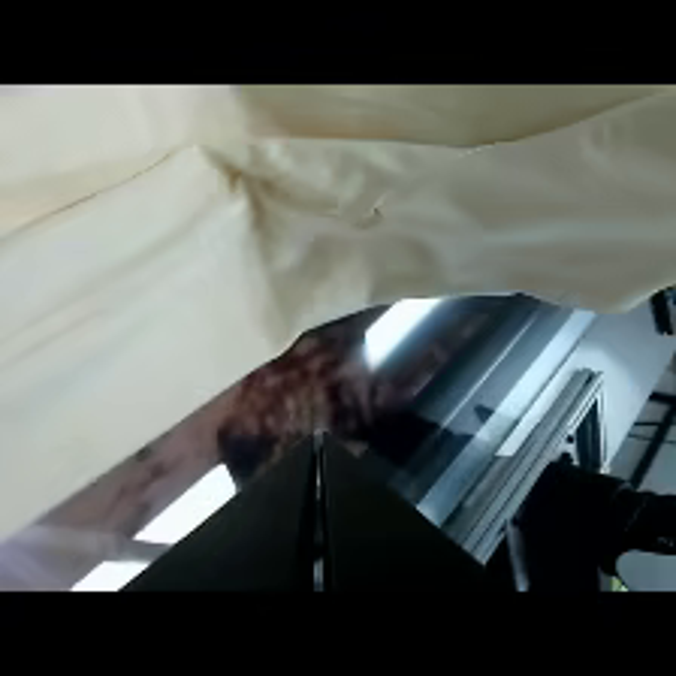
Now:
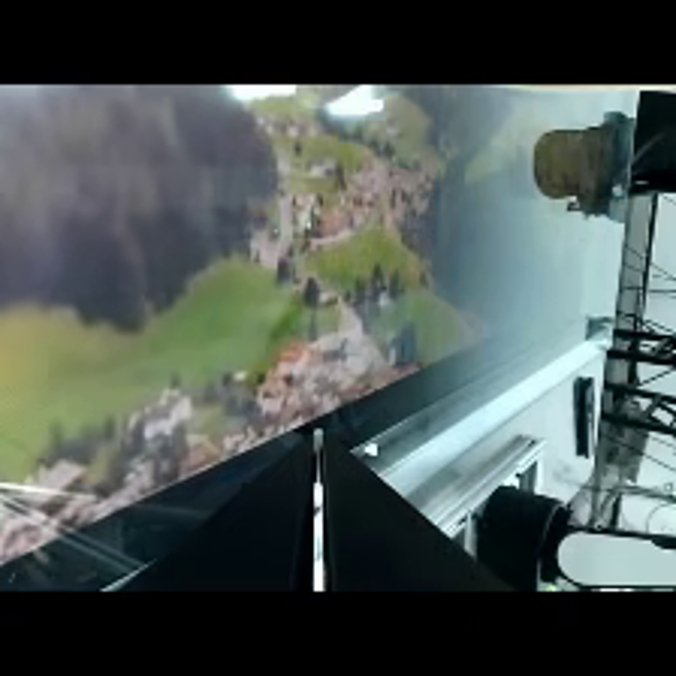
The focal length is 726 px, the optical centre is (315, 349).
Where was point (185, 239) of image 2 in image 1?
out of view
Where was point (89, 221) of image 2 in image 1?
out of view
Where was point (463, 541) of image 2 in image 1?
[510, 545]
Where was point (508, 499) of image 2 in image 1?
[562, 481]
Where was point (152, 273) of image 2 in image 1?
out of view
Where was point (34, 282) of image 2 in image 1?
out of view
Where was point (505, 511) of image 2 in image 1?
[558, 499]
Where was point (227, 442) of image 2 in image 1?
out of view
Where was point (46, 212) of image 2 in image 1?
out of view
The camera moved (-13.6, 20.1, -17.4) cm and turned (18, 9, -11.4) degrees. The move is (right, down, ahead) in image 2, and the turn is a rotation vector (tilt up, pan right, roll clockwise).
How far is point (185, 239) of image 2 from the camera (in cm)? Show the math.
Match in image 1: out of view, so can't triangulate
Depth by eye ≈ 40.6 cm
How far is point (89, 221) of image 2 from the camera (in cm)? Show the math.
Match in image 1: out of view, so can't triangulate
Depth by eye ≈ 35.1 cm
